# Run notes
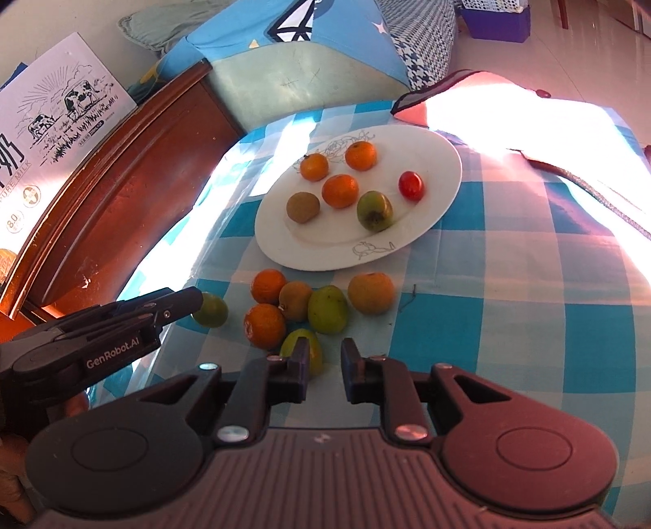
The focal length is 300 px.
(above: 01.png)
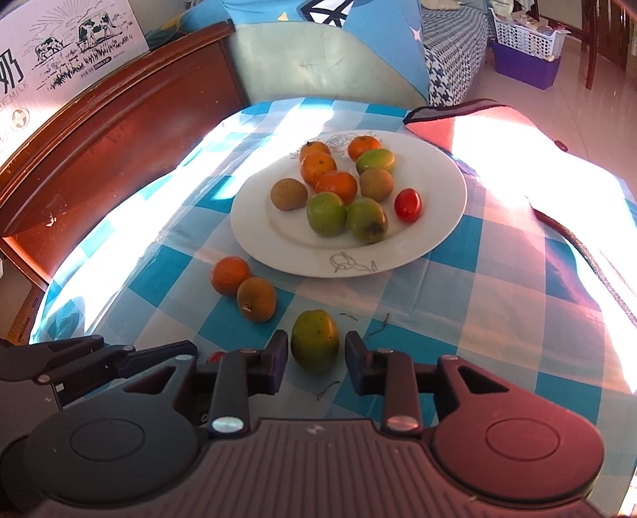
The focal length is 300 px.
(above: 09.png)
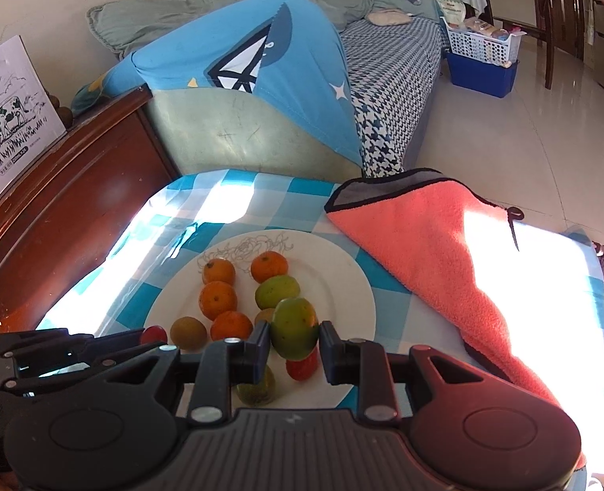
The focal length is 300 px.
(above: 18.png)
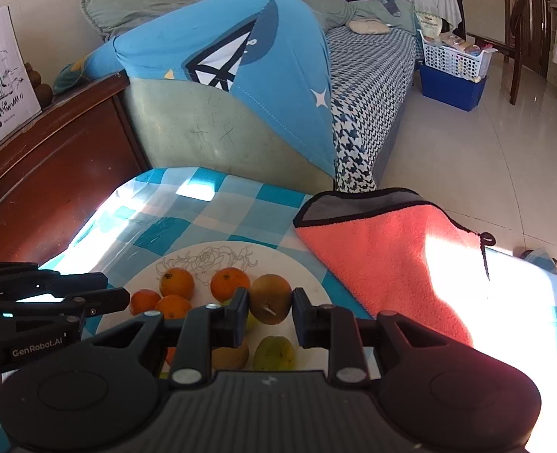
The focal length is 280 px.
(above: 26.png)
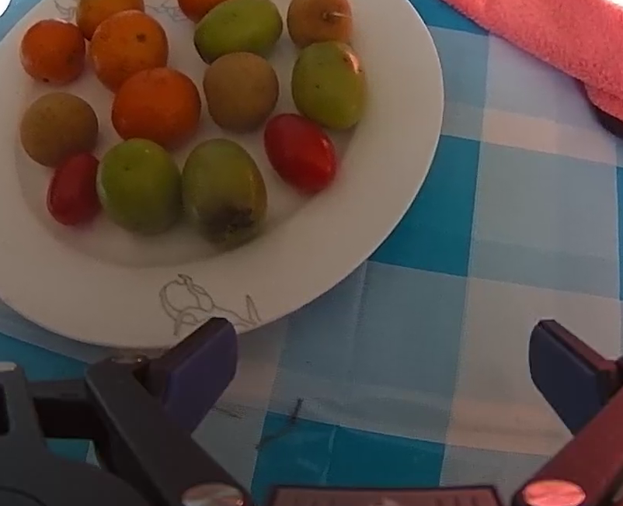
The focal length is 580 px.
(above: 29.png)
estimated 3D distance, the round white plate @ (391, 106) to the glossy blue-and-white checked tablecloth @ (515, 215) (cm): 6.1
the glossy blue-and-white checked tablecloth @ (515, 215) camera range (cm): 20.0
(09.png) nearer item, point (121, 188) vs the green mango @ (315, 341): green mango @ (315, 341)
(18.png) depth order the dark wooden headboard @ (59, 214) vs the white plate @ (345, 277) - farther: dark wooden headboard
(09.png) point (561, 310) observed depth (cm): 15.0
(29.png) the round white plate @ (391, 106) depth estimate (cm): 20.5
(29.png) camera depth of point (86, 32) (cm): 22.3
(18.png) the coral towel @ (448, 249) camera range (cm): 21.9
